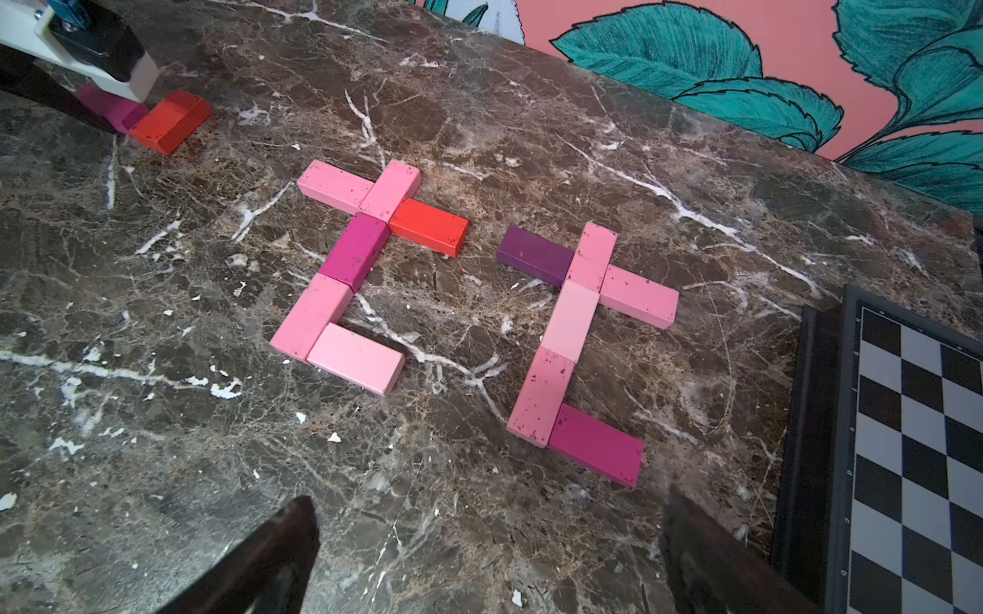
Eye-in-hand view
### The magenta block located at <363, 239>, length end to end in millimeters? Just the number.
58

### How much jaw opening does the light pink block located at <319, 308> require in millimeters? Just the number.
28

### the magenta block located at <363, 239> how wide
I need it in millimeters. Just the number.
33

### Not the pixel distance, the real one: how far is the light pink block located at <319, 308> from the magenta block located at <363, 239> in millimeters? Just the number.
63

